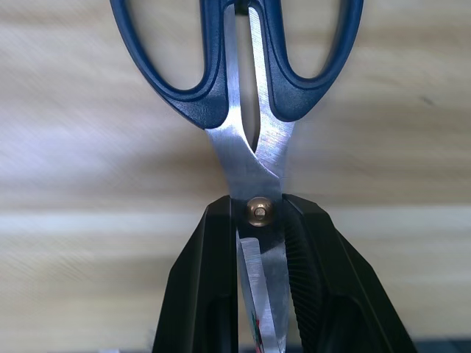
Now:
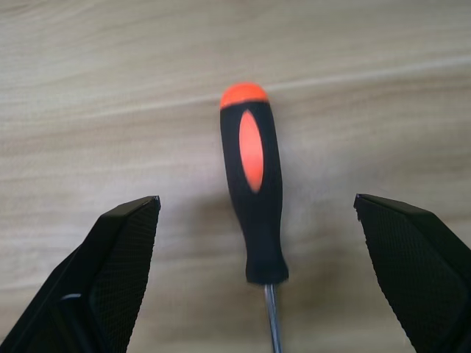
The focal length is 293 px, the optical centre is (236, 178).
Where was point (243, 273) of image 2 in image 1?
out of view
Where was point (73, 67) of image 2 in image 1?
out of view
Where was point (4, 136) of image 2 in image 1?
out of view
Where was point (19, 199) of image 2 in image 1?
out of view
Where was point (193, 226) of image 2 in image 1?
out of view
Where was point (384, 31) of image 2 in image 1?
out of view
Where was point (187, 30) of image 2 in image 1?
out of view
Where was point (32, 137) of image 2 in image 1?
out of view
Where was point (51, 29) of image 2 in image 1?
out of view
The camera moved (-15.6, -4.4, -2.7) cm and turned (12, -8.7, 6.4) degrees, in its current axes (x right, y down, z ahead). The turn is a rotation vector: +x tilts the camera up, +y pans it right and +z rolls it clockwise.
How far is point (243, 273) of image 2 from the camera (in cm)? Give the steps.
In image 1: out of view, so can't triangulate
Depth: about 14.3 cm
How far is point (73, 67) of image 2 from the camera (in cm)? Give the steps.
In image 1: out of view, so can't triangulate
Depth: about 16.8 cm
